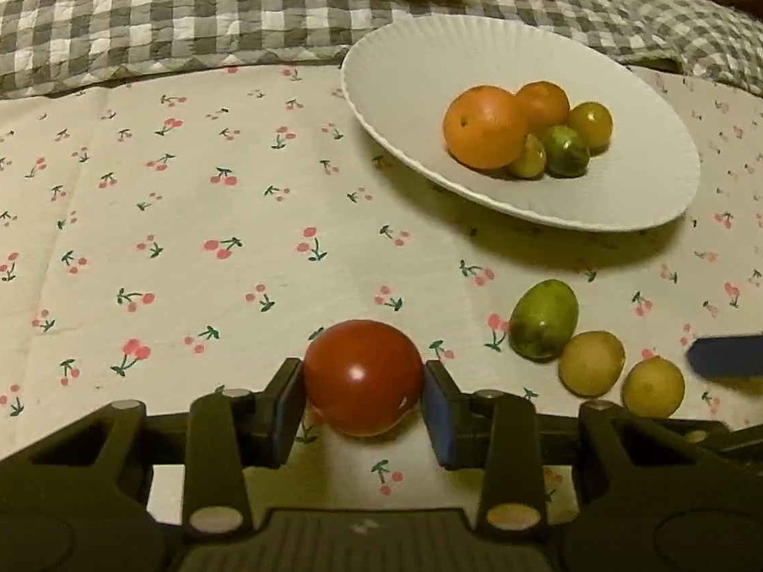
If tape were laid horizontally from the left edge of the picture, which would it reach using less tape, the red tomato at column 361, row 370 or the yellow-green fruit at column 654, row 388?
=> The red tomato.
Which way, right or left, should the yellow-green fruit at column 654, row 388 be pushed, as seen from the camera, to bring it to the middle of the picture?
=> Left.
